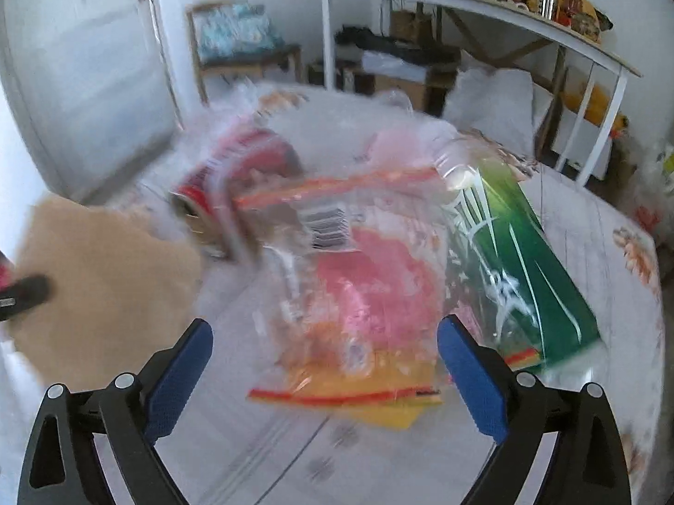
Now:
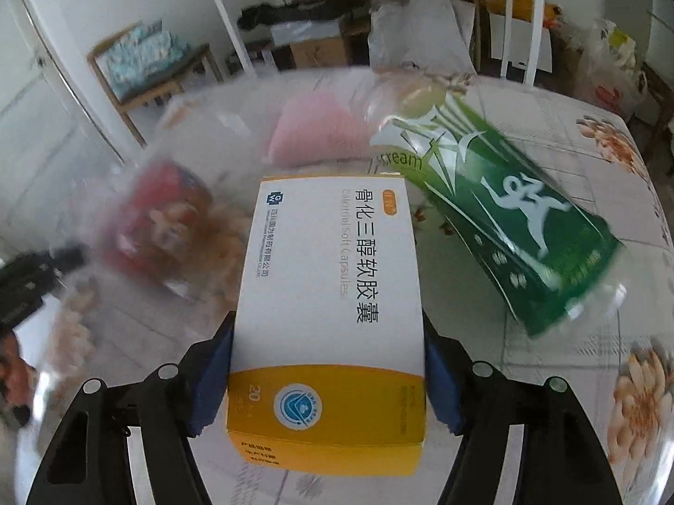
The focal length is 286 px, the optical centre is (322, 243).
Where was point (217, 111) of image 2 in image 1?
[310, 110]
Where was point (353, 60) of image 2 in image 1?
[427, 109]
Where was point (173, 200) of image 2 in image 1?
[275, 170]
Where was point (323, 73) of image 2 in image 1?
[414, 115]
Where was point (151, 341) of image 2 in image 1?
[197, 288]
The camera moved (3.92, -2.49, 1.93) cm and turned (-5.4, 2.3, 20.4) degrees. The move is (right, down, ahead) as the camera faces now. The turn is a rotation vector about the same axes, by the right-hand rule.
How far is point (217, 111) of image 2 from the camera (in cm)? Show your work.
In image 1: (310, 110)
Lens distortion: too large to triangulate
Depth by eye: about 33.2 cm
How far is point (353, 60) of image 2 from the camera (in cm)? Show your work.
In image 1: (427, 109)
Lens distortion: too large to triangulate
Depth by eye: about 105.4 cm
